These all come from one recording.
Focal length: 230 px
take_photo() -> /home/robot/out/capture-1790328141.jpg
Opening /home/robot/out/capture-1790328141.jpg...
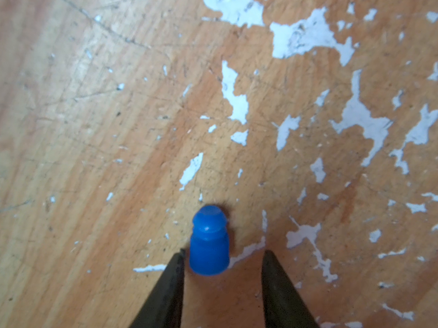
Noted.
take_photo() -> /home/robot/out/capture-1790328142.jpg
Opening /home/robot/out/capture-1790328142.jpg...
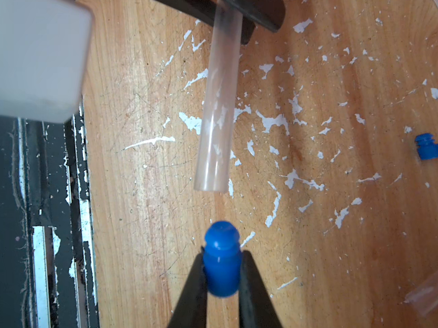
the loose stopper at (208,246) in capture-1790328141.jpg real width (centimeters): 1.6
